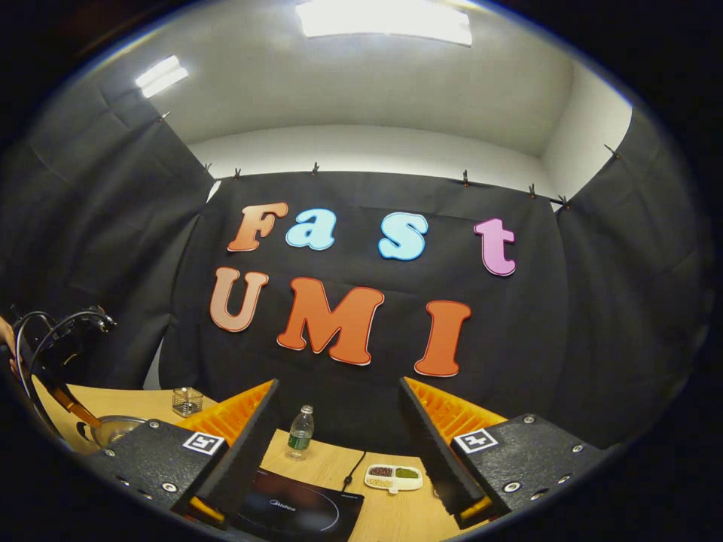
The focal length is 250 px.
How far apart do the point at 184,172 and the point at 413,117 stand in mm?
2024

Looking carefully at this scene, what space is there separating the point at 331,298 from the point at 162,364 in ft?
2.901

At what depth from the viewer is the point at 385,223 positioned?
2.774 feet

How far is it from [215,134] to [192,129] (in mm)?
368

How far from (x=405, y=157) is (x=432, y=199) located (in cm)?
120.8

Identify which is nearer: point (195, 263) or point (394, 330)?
point (394, 330)

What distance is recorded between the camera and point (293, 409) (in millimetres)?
687

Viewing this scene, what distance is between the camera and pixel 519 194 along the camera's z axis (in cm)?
84.4

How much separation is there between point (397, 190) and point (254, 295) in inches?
28.73

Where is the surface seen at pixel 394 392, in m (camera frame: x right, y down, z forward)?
(0.114, 0.437, 0.671)

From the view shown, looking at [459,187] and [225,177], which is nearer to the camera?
[459,187]

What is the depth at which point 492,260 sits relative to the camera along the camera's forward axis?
0.749 m

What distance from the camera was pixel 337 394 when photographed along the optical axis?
0.690 metres

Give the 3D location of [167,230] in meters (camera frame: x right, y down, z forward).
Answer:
(-0.884, -0.222, 0.824)

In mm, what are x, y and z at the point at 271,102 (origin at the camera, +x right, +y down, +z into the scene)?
(-834, -1935, 1705)

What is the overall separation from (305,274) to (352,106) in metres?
2.038

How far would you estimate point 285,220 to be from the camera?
3.027 feet

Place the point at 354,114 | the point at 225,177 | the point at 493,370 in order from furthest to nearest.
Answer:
the point at 354,114 > the point at 225,177 > the point at 493,370

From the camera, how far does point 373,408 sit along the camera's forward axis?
0.661 metres

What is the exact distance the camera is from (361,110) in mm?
1817

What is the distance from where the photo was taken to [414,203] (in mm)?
877

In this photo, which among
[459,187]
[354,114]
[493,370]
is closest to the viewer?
[493,370]
